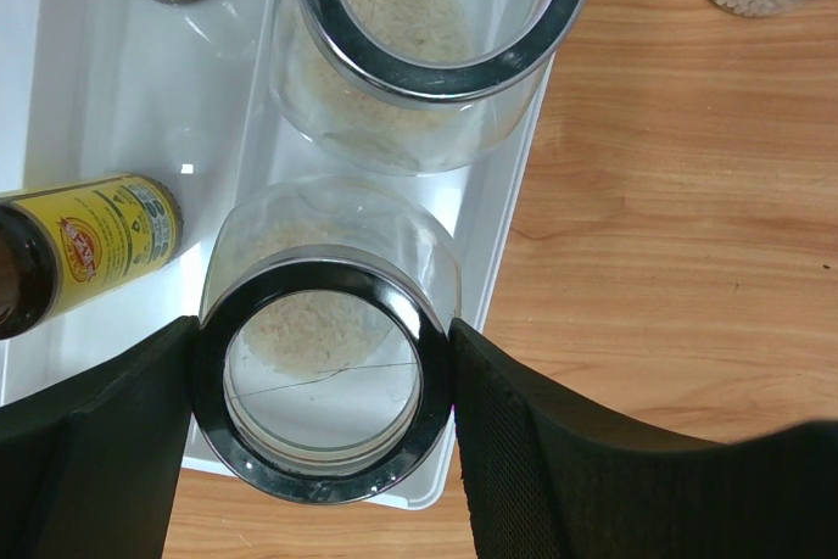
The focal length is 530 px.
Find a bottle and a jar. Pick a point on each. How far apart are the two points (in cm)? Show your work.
Bottle: at (11, 255), depth ≈ 12.1 cm
Jar: at (359, 297), depth ≈ 12.8 cm
Difference in the image plane ≈ 8.2 cm
Depth difference = 12.8 − 12.1 = 0.7 cm
Distance = √(difference in the image plane² + depth difference²) = √(8.2² + 0.7²) = 8.2 cm
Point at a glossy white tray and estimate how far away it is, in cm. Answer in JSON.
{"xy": [40, 78], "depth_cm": 20.9}
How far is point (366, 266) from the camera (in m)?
0.128
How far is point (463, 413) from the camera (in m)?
0.127
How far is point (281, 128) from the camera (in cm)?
22.1
